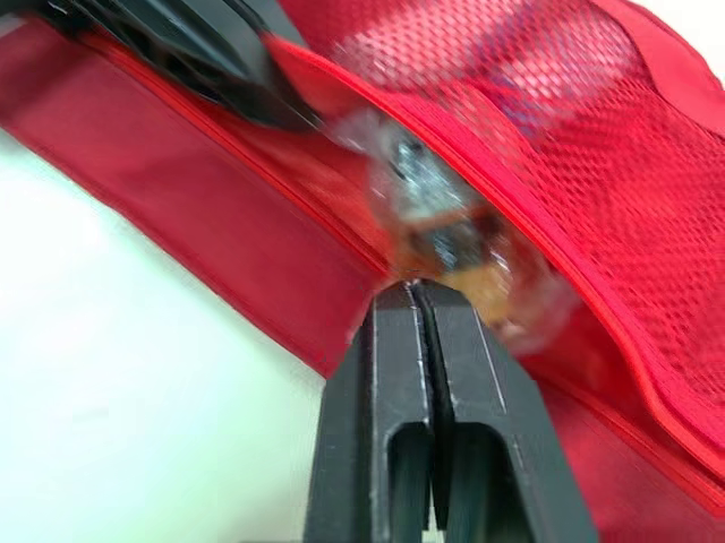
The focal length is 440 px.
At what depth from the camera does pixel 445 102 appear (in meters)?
0.121

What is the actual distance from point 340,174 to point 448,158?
3.7 cm

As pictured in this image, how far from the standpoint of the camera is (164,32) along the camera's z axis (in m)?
0.108

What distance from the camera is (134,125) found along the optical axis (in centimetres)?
12.4

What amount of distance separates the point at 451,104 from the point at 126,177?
9.2cm

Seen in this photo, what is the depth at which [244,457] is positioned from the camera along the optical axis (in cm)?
10.7

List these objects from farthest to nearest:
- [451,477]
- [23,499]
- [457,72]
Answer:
[457,72] > [23,499] > [451,477]

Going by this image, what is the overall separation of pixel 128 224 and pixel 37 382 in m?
0.045

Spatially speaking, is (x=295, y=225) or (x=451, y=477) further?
(x=295, y=225)

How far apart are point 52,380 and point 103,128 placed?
0.069 meters

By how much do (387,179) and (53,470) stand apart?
0.102m

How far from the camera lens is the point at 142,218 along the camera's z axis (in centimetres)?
12.1

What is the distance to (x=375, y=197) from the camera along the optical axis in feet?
0.368

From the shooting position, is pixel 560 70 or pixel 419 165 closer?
pixel 419 165

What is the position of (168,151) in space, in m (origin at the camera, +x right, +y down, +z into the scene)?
(-0.055, -0.034, 0.124)

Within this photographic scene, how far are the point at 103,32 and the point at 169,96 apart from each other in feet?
0.084

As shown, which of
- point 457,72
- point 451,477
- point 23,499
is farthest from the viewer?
point 457,72

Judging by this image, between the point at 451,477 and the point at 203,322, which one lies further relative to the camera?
the point at 203,322

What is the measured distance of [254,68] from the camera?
0.361ft

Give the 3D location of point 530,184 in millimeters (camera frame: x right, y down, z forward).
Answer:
(46, -24, 123)

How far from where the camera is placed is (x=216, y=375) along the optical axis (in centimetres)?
11.2

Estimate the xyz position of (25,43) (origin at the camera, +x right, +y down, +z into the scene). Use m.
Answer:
(-0.097, -0.065, 0.125)

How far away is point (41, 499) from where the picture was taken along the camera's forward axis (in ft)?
0.316
